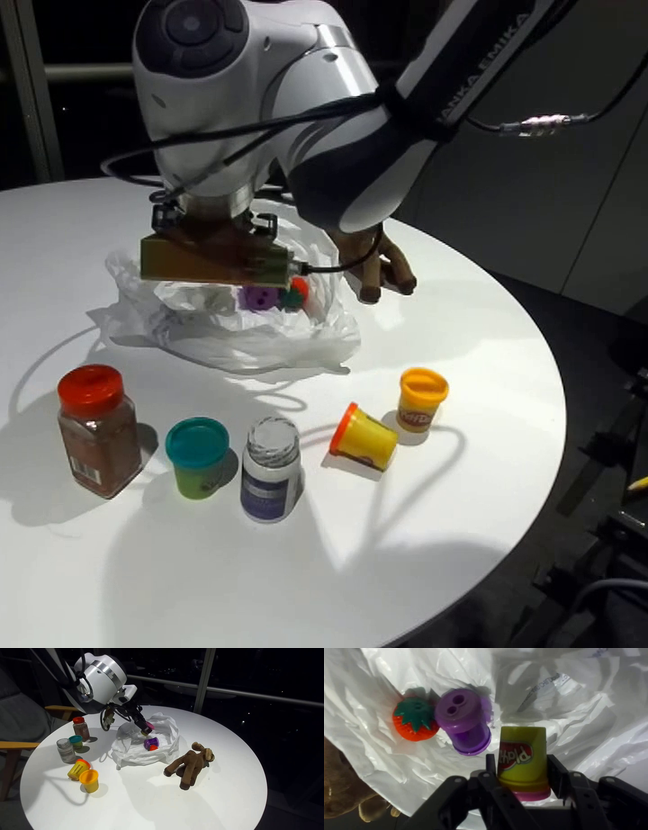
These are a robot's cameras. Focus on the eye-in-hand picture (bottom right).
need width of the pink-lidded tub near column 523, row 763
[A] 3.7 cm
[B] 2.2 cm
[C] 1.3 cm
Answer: A
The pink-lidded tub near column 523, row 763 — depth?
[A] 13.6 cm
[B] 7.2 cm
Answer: A
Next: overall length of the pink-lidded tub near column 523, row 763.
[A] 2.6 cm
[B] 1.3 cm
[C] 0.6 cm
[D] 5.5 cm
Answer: D
